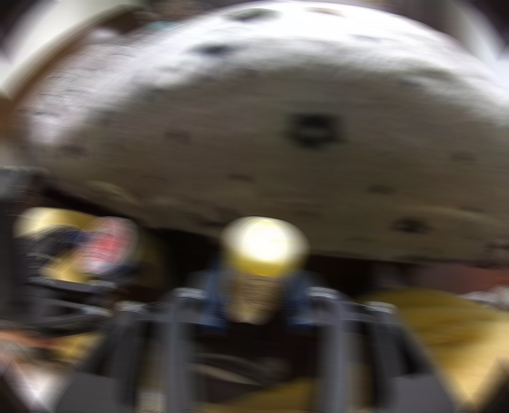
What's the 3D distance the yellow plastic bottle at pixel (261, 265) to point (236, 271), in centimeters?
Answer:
1.5 centimeters
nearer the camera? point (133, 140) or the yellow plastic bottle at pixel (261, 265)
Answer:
the yellow plastic bottle at pixel (261, 265)
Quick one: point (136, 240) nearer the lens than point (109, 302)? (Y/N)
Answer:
N
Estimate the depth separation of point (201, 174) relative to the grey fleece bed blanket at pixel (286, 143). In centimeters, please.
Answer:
4.3 centimeters
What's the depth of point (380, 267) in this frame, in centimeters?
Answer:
38.0 centimeters
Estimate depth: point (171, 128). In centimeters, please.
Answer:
13.8 centimeters
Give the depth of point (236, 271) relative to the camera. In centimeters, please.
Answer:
8.9 centimeters
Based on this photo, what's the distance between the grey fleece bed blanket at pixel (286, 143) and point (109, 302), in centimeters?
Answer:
17.0 centimeters
